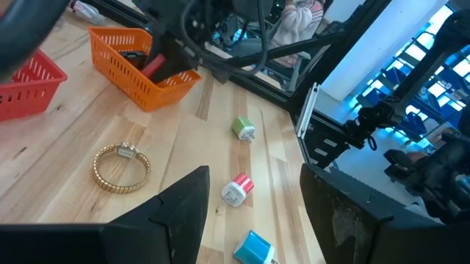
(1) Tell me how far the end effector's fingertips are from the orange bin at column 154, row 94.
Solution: 268mm
